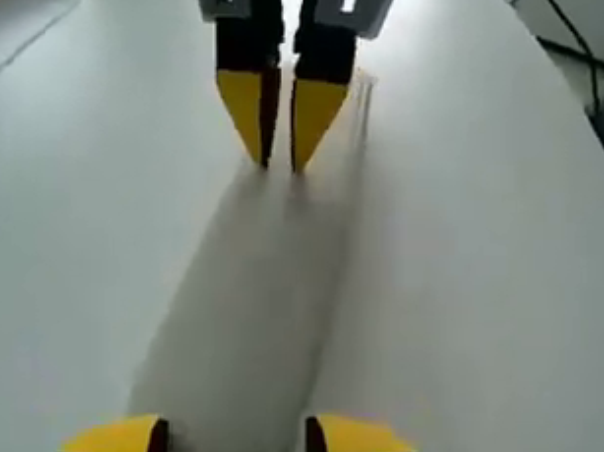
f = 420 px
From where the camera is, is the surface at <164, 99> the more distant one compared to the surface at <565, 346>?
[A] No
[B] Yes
[B] Yes
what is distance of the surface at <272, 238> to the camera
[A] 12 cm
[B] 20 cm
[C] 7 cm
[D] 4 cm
[B] 20 cm
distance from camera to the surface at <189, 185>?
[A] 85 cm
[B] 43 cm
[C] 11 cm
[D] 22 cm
[D] 22 cm
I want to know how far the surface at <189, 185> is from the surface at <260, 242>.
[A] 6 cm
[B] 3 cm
[A] 6 cm
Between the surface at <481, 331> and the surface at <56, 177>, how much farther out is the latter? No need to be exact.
5 cm.
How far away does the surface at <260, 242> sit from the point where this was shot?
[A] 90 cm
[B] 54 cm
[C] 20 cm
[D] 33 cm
[C] 20 cm
